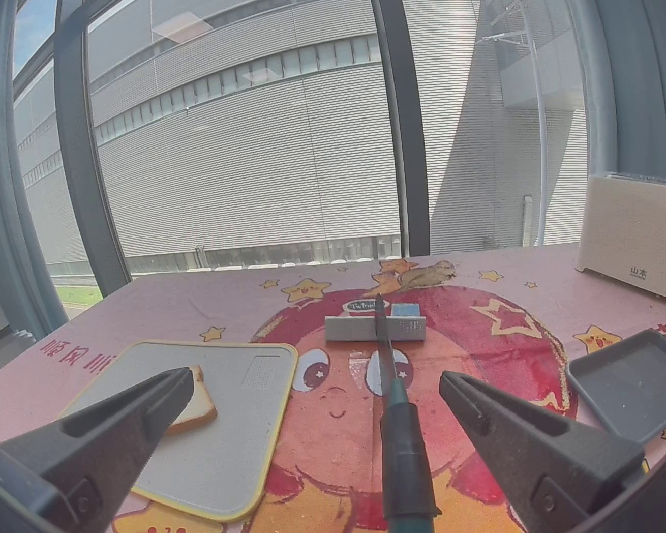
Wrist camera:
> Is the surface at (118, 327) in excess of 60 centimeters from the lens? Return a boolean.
false
